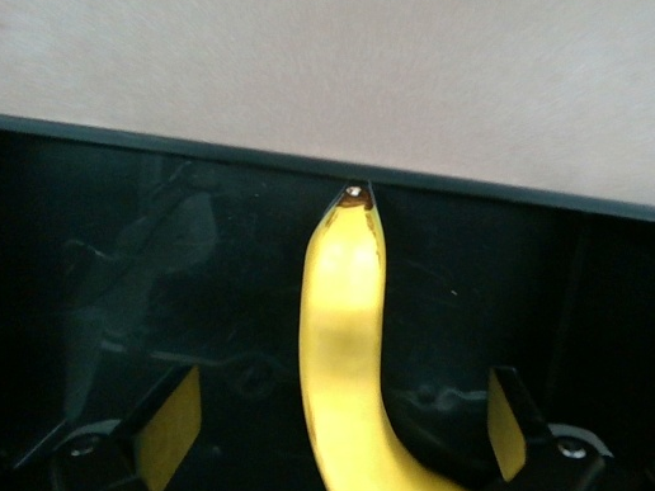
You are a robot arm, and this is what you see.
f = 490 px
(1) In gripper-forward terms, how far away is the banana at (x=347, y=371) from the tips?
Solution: Estimated 0.035 m.
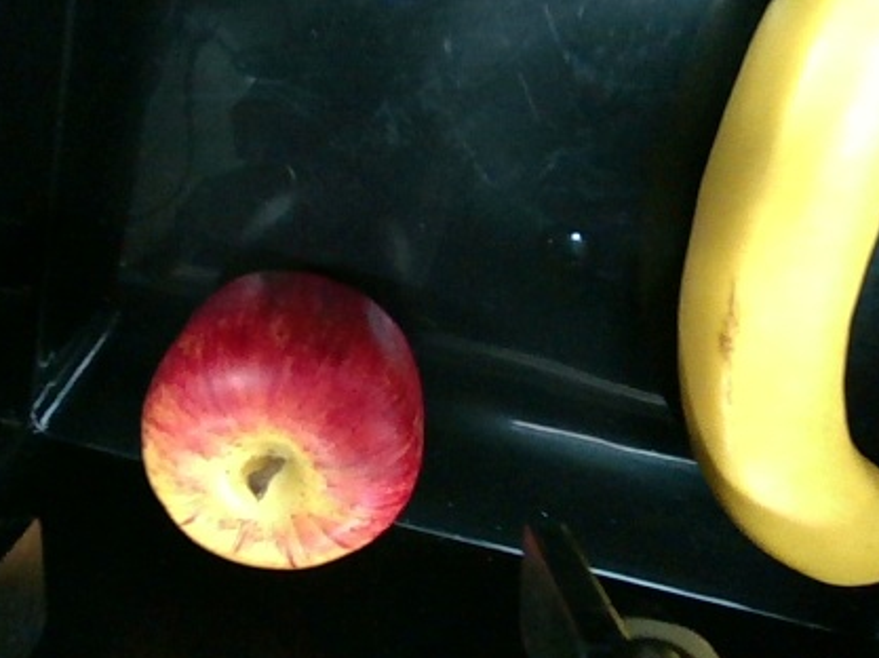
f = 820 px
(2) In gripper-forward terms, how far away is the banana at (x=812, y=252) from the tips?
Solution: Estimated 0.027 m.
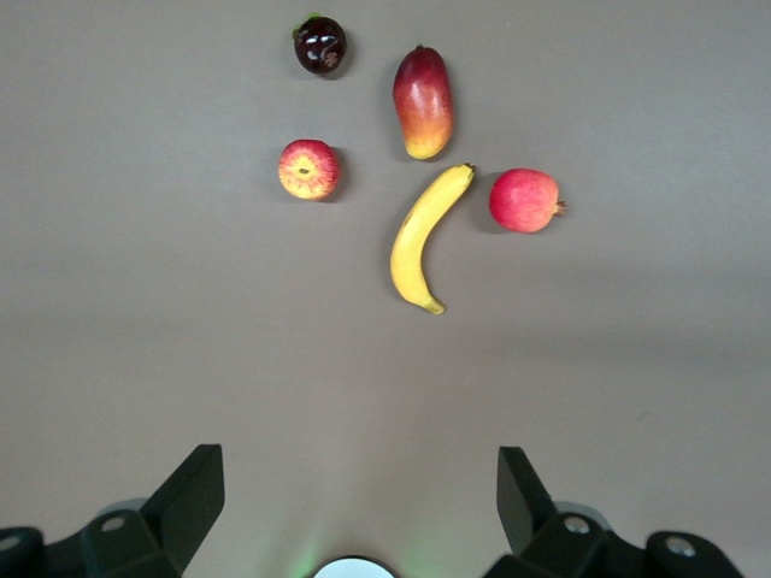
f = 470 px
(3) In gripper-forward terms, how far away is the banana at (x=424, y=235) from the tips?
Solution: Estimated 0.419 m.
